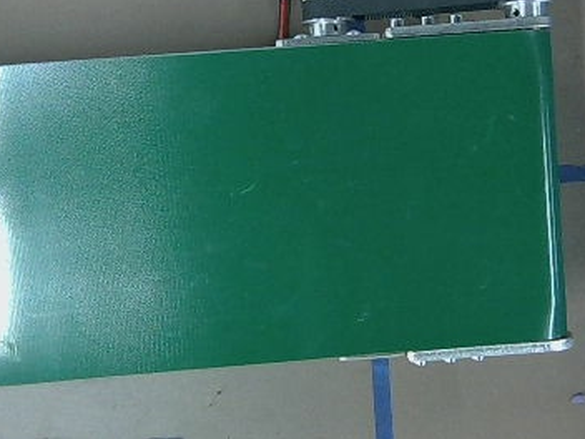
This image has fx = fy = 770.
Which is nearer to the camera, would you say: the surface at <19, 409> or the surface at <532, 22>?
The surface at <532, 22>
Roughly how far is the surface at <258, 271> from the surface at <326, 2> in the actual scene, in millimeters?
Approx. 137 millimeters
If I'm looking through this camera, how far away is the surface at <431, 288>, in millimeters?
Approx. 372 millimeters
What's the distance to the surface at <457, 218> from the camera position, in millimeters?
Approx. 368 millimeters
Let me know the depth of the surface at <138, 361>. I need it in millimeters.
Approx. 385 millimeters
How far away does the surface at <326, 2> sit from the point where this was shot, in millimeters?
Approx. 376 millimeters
Range to the surface at <258, 271>, in millimeters?
Approx. 377 millimeters
